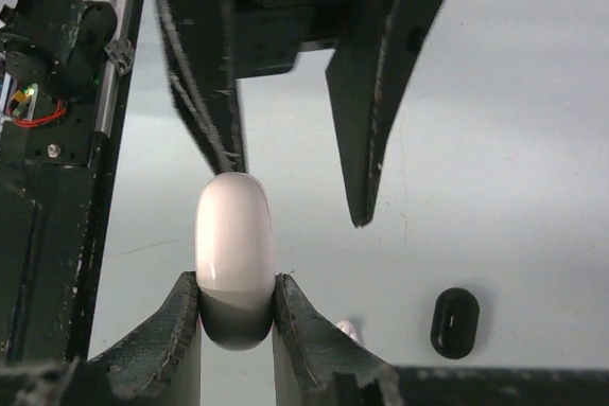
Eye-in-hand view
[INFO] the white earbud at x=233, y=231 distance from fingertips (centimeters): 3.0
